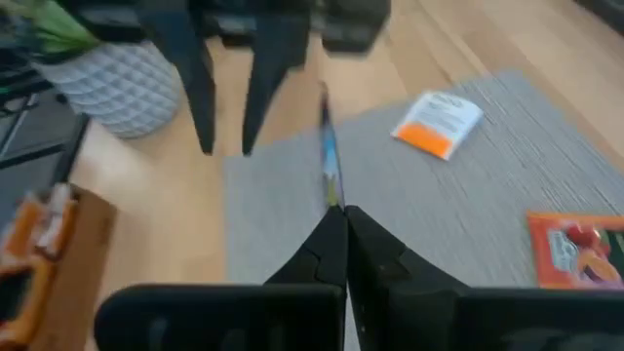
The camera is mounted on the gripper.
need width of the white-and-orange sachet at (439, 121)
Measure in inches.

Maybe 2.8 in.

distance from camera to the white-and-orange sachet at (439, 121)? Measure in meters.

Close to 0.345 m.

